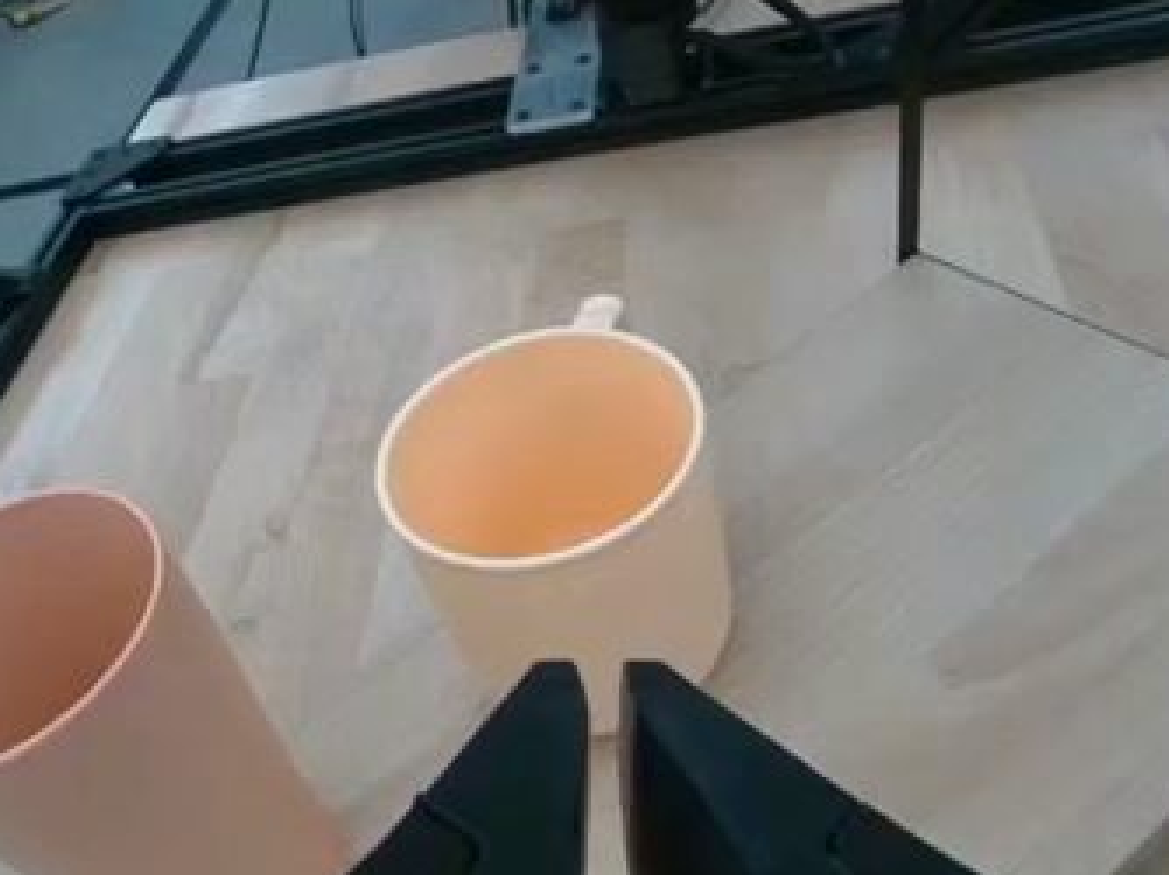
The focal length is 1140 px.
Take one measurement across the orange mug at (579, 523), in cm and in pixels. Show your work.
Actual size ≈ 7.9 cm
Opposite edges: (432, 604), (709, 454)
Apparent size = √((709 − 432)² + (604 − 454)²) = 315 px
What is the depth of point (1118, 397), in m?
0.36
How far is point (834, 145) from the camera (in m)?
0.58
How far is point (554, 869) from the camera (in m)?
0.07
